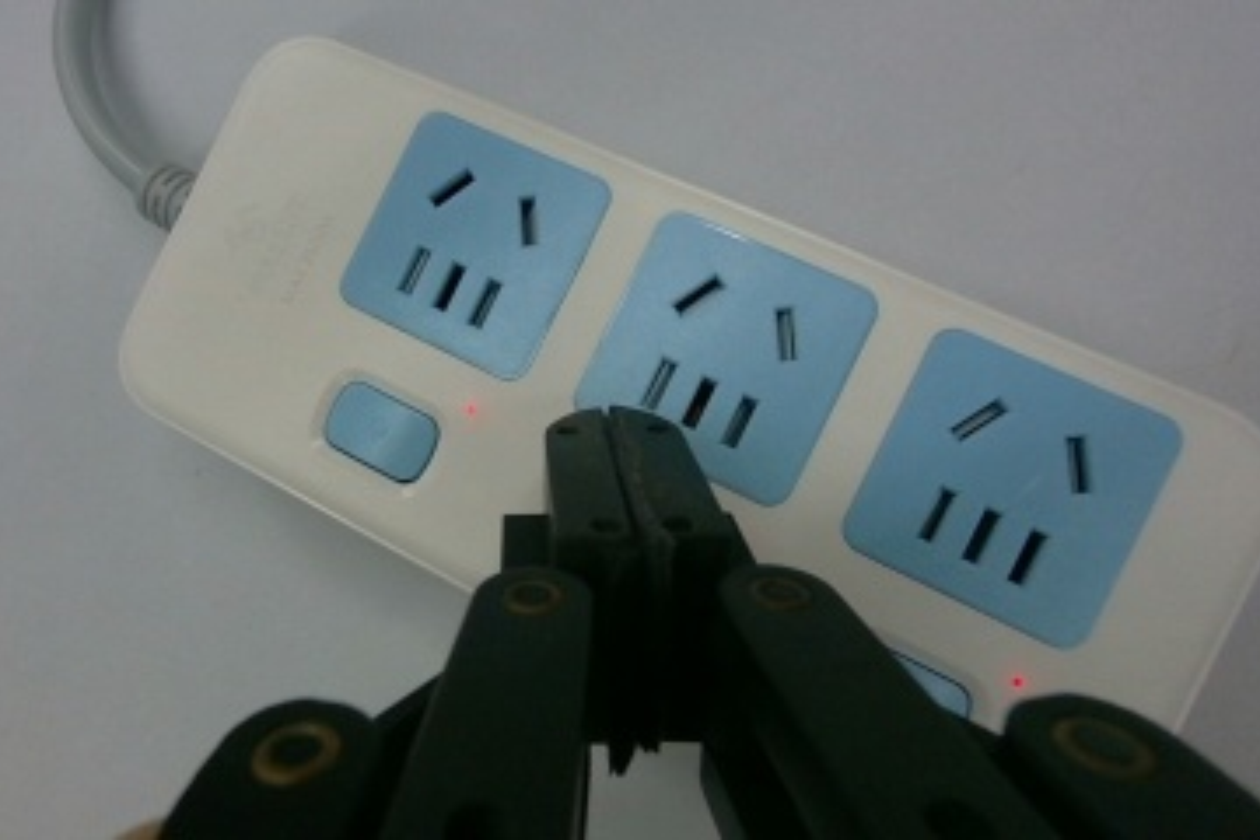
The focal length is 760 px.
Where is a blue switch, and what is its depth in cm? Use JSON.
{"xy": [383, 432], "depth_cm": 11.7}
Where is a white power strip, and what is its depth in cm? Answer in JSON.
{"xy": [278, 264], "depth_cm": 12.3}
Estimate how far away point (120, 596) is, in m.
0.154
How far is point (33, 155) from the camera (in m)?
0.168
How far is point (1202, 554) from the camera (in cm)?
9.7
